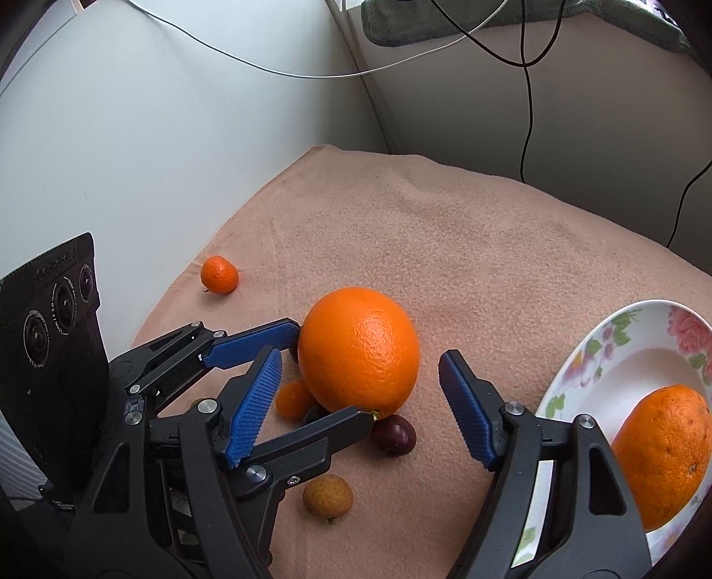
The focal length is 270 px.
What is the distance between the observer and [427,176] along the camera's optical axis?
24.4 cm

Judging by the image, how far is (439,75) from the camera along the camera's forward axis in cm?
27.7

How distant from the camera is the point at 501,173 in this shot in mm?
337

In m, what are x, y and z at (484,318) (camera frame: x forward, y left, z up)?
(0.155, -0.078, -0.023)

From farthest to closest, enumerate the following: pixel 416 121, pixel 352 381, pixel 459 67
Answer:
pixel 416 121 → pixel 459 67 → pixel 352 381

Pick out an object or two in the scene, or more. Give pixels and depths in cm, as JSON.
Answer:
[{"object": "flowered plate", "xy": [574, 370], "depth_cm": 9.3}, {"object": "pink towel", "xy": [490, 267], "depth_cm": 17.0}, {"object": "dark round fruit", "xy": [394, 434], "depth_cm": 12.2}, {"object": "kumquat", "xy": [292, 399], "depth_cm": 15.3}, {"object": "mandarin", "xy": [219, 274], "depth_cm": 23.8}]

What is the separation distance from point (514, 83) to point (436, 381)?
0.323 meters

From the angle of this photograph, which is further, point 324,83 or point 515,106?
point 324,83

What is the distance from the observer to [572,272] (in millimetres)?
144

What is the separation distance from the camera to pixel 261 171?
32.7 cm

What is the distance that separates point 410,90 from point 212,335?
1.310 ft

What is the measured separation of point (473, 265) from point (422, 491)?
0.145 meters

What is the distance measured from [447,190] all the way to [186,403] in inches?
11.91

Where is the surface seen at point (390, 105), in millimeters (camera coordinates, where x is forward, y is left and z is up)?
(381, -54, 288)

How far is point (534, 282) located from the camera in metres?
0.153

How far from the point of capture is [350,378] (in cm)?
11.4

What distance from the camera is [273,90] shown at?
28.1cm

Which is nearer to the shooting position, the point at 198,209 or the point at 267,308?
the point at 267,308
